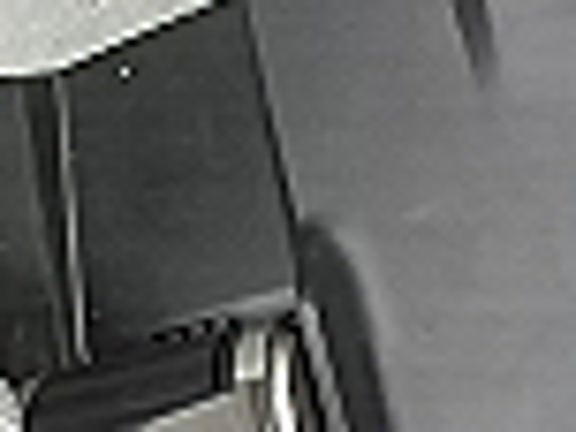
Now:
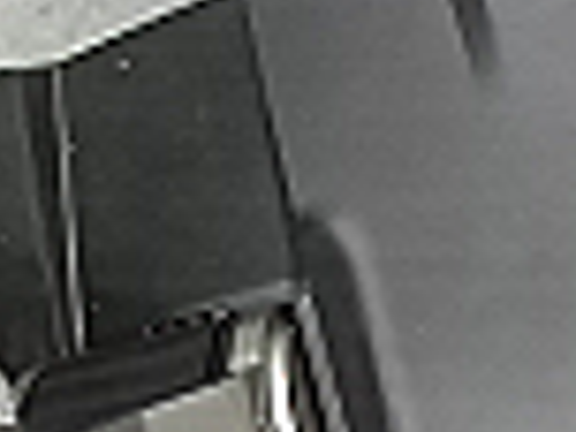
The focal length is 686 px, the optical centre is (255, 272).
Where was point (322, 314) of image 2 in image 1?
[322, 319]
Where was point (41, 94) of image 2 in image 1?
[42, 102]
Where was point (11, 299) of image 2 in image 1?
[8, 301]
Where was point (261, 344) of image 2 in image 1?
[257, 345]
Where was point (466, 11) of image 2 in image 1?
[458, 10]
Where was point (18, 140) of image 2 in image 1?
[13, 142]
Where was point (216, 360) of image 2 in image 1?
[212, 361]
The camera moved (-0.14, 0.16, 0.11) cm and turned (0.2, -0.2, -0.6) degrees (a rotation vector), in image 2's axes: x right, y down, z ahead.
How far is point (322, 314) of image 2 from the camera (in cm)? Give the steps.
Match in image 1: (322, 319)
Lens distortion: small
Corrected for the turn = (322, 319) rotated by (-0.2, 0.2, 0.6) degrees = (324, 322)
Disparity in y = 322 - 314 = 8 px, too small to triangulate
Depth ≈ 39.3 cm
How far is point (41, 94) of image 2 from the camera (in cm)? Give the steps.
Match in image 1: (42, 102)
Lens distortion: small
Corrected for the turn = (42, 102) rotated by (-0.2, 0.2, 0.6) degrees = (47, 103)
Disparity in y = 103 - 94 = 9 px, too small to triangulate
Depth ≈ 54.8 cm
